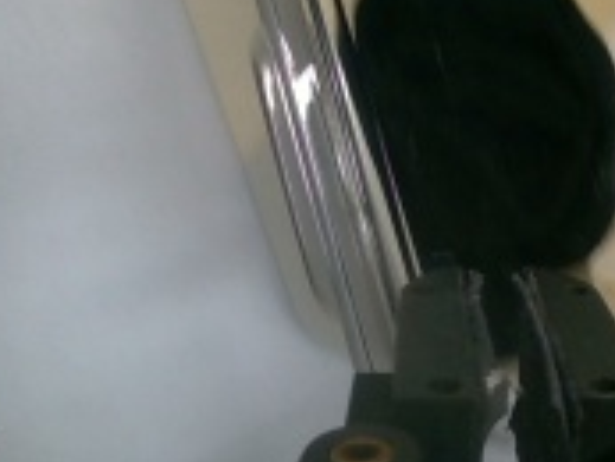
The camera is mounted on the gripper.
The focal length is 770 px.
Input: distance camera pixel (318, 69)
A. 3.9 cm
B. 22.0 cm
C. 12.3 cm
D. 6.9 cm
Output: C
Input: distance camera pixel (371, 243)
A. 3.6 cm
B. 21.1 cm
C. 11.8 cm
D. 6.6 cm
Output: C
Input: distance camera pixel (30, 303)
A. 17.8 cm
B. 28.0 cm
Output: A
Input: distance camera pixel (492, 147)
A. 25.8 cm
B. 13.8 cm
C. 3.9 cm
D. 7.4 cm
Output: B
